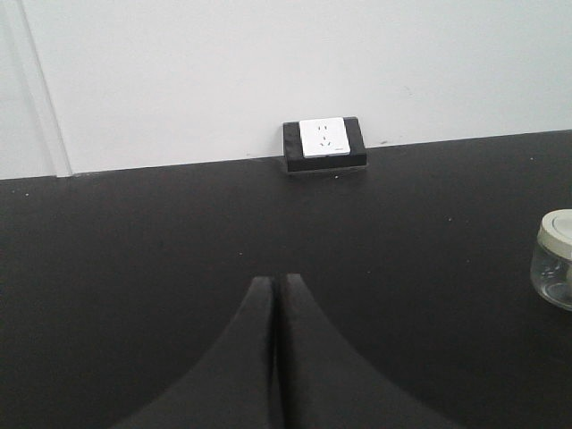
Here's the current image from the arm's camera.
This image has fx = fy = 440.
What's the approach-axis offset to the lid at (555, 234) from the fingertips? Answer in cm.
26.6cm

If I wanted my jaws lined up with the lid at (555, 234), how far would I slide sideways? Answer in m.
0.264m to the right

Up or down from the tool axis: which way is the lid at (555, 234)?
down

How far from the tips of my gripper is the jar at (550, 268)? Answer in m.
0.407m

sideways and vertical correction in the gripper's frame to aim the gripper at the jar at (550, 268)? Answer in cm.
26.8cm to the right; 15.4cm down

